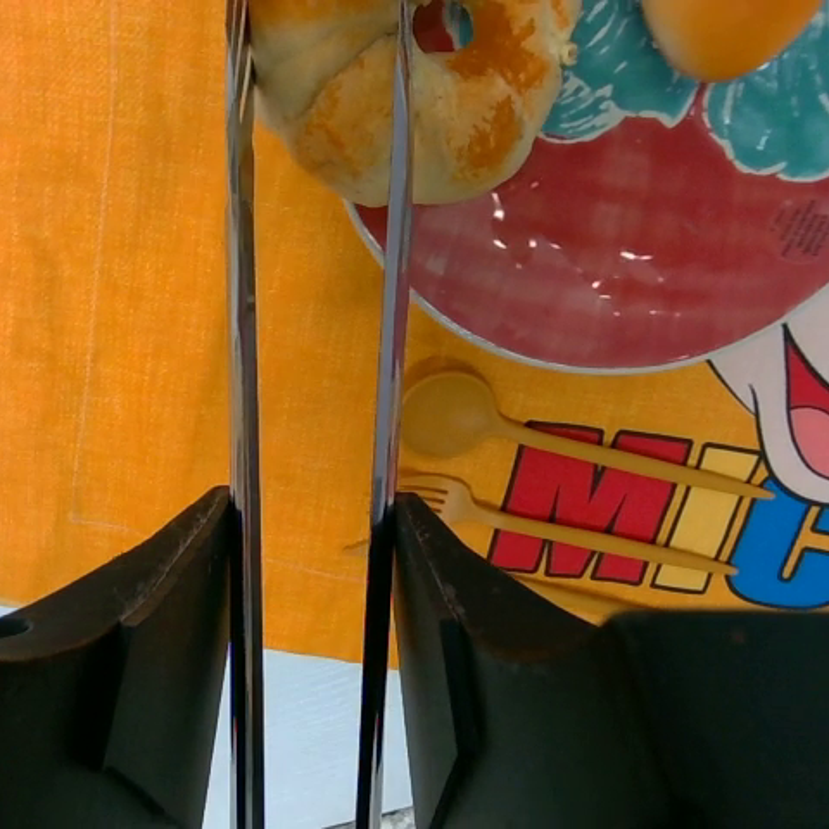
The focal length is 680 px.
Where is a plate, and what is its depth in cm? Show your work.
Position in the image: (677, 211)
Edge pixels: (656, 52), (656, 368)
Size in pixels = 368 - 52 = 316 px
Physical size ≈ 11.2 cm
Depth = focal length * physical size / size in pixels = 680 * 11.2 / 316 = 24.1 cm
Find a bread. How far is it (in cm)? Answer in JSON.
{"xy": [323, 56], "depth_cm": 16.7}
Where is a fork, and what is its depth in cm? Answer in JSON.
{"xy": [446, 496], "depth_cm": 29.8}
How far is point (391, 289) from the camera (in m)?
0.239
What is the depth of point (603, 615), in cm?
31.7
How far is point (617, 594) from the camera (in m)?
0.317
